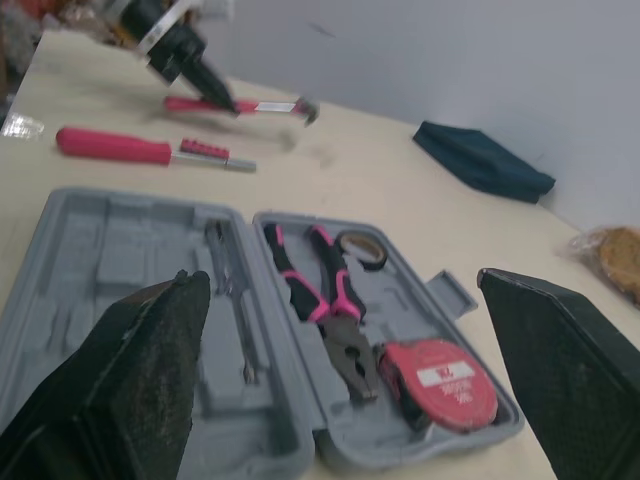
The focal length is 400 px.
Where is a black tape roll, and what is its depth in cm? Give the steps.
Location: (354, 242)
Endpoints: (342, 231), (384, 264)
Apparent size = √((384 - 342)² + (264 - 231)²) = 53 px
True size ≈ 4.6 cm
Depth = focal length · true size / apparent size = 400 · 4.6 / 53 = 34.7 cm
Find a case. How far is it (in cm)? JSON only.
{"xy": [103, 245], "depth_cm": 23.2}
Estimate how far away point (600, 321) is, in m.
0.07
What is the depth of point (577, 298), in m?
0.07
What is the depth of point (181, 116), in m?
0.46
